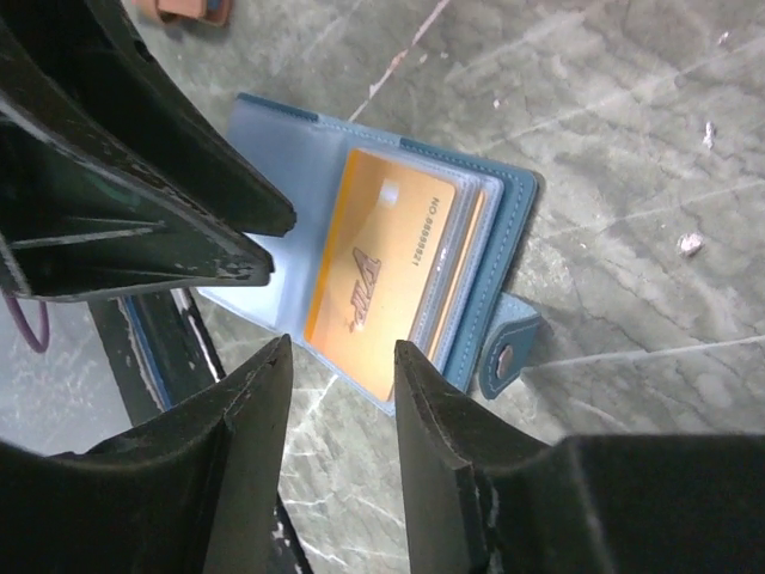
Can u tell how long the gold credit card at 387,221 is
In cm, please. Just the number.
8.5

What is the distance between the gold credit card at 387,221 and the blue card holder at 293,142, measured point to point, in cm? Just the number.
6.1

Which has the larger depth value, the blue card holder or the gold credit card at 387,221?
blue card holder

